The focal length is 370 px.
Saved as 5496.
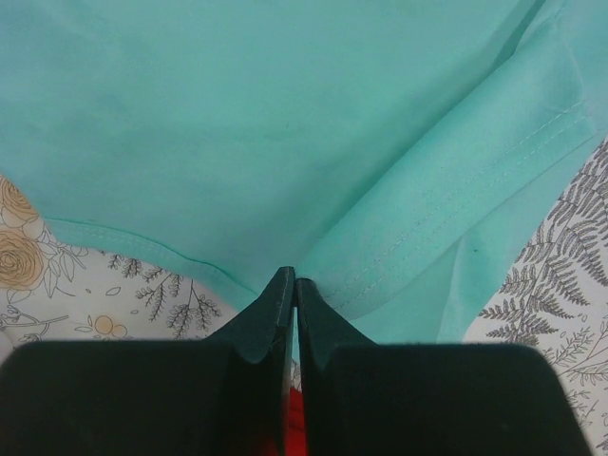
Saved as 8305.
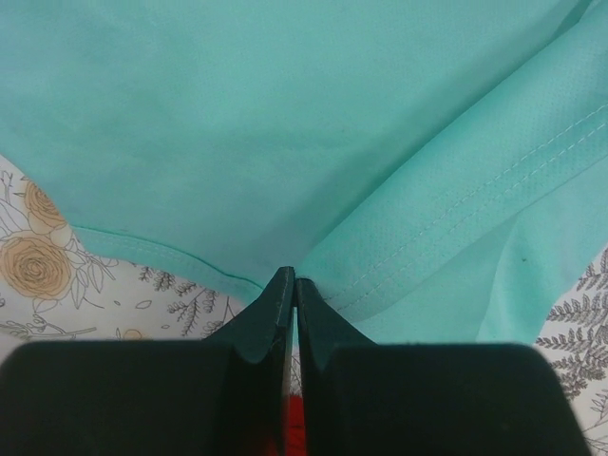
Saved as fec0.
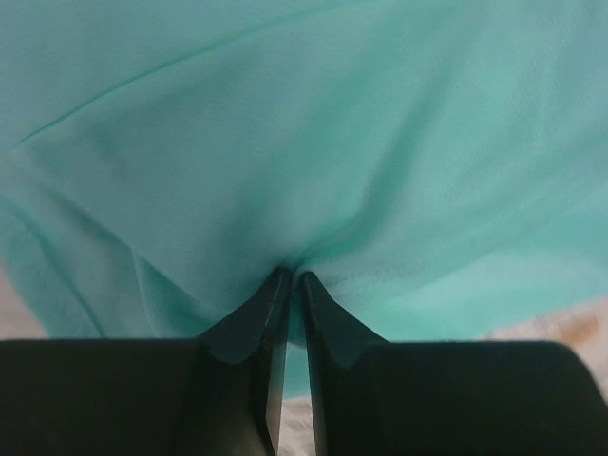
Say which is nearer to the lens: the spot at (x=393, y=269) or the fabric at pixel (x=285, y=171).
the fabric at pixel (x=285, y=171)
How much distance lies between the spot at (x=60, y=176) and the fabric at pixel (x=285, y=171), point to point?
approx. 76 mm
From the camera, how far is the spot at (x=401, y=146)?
approx. 135 mm
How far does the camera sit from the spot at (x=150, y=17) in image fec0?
approx. 104 mm
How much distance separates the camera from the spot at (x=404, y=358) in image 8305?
approx. 33 mm
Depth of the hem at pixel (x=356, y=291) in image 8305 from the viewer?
approx. 139 mm
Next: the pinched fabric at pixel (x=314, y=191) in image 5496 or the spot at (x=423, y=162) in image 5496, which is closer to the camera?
the spot at (x=423, y=162) in image 5496
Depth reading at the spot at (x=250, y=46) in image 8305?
approx. 166 mm
